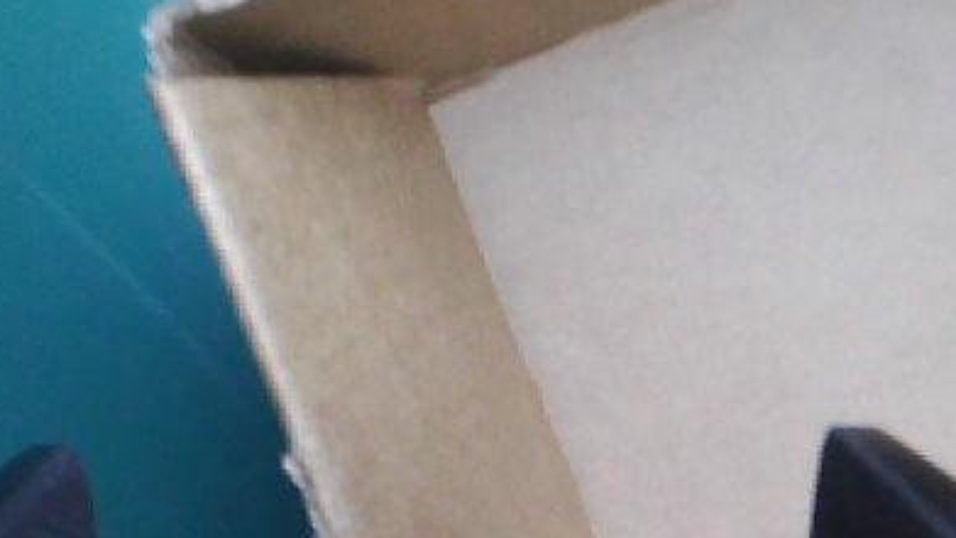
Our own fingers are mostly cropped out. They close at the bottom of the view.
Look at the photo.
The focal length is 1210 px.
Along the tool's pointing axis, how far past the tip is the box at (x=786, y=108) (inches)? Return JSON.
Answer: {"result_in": 4.9}
